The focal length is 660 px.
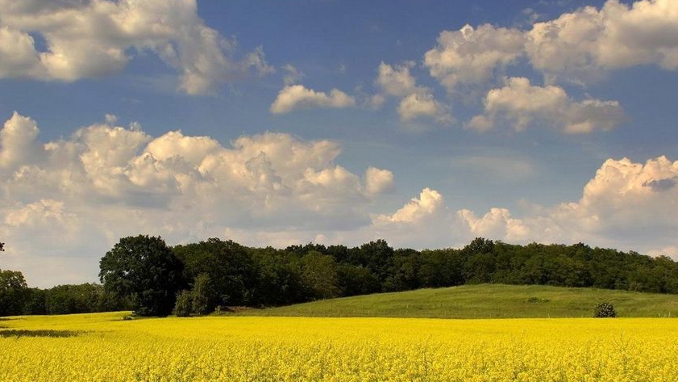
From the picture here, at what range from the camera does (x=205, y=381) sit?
16.4 metres

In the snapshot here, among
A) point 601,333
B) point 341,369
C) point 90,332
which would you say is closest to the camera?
point 341,369

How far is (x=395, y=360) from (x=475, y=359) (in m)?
2.54

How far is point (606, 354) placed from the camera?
2184cm

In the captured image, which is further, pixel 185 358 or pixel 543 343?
pixel 543 343

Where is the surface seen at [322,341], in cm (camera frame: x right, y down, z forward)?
(-69, 629, 2785)

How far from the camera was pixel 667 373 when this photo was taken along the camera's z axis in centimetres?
1829

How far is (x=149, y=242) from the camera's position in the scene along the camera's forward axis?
76.4 meters

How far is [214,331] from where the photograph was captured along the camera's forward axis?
125 ft

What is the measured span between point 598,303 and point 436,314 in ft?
79.0

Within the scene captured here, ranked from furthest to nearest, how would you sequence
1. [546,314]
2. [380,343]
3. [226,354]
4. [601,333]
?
1. [546,314]
2. [601,333]
3. [380,343]
4. [226,354]

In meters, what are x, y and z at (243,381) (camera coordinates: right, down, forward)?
(-2.42, 4.79, 16.65)

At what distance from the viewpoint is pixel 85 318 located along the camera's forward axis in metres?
68.6

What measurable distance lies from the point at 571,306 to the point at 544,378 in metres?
61.1

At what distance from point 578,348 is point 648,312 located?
1828 inches

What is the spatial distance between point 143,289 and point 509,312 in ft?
130

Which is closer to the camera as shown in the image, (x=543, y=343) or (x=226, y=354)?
(x=226, y=354)

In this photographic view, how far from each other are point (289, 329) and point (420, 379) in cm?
2119

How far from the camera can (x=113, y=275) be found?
7393cm

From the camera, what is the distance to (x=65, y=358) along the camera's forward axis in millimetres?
22257

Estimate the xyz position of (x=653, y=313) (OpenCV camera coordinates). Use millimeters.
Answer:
(29978, 11707, 64399)

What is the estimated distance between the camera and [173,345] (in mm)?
27008

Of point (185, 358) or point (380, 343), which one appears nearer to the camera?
point (185, 358)
